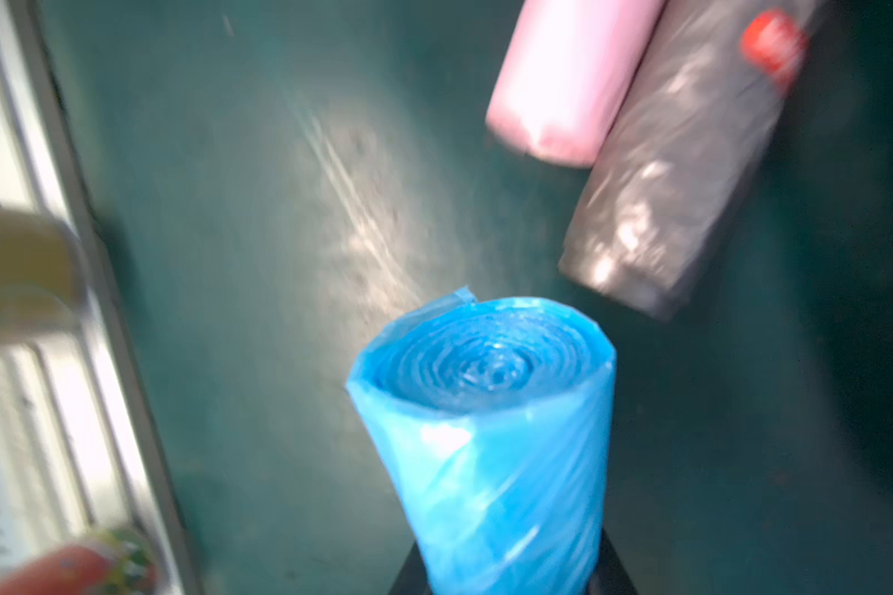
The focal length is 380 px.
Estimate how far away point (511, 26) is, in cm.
14.5
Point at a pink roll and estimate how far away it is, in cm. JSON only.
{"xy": [576, 48], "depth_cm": 11.2}
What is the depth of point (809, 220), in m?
0.137
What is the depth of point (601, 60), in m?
0.112
